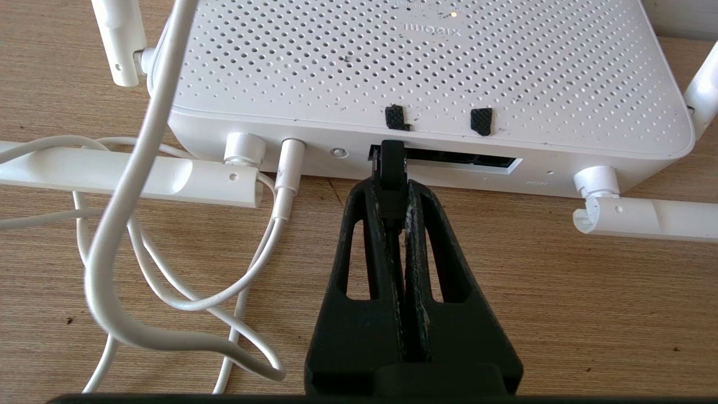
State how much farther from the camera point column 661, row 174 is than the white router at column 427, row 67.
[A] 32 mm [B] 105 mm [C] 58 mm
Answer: A
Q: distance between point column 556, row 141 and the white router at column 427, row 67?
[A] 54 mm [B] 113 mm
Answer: A
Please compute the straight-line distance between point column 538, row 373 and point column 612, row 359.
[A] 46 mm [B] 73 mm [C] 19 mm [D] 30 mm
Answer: D
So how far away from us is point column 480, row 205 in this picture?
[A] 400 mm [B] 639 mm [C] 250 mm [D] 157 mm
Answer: D
